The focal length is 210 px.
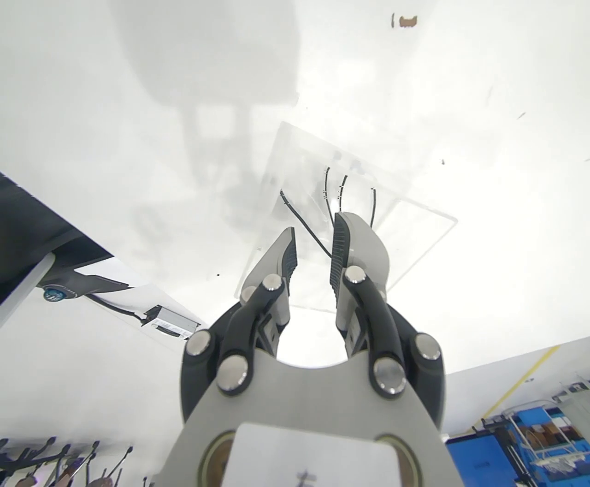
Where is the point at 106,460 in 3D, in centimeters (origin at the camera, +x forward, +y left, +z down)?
(239.7, 246.0, 276.5)

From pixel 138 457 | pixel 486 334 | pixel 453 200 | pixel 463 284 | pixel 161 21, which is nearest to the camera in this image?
pixel 161 21

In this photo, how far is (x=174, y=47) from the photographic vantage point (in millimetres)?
87

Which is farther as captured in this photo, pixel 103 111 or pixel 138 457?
pixel 138 457

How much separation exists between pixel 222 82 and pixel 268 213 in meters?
0.075

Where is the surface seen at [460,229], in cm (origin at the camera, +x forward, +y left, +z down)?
(17.1, -12.4, 0.2)

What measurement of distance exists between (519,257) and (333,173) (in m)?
0.213

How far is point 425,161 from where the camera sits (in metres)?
0.131

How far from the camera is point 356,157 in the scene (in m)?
0.125

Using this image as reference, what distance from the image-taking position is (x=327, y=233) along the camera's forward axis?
15.8 centimetres

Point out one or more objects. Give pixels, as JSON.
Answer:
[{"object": "clear flat plate", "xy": [415, 230]}]

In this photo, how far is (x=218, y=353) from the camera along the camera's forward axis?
70 mm

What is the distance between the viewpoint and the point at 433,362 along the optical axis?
2.43 inches

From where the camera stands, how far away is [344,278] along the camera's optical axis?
85 mm

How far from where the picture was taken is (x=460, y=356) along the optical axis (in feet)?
1.121

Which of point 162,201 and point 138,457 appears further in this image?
point 138,457

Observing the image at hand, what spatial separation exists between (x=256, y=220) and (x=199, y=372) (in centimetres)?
9.5
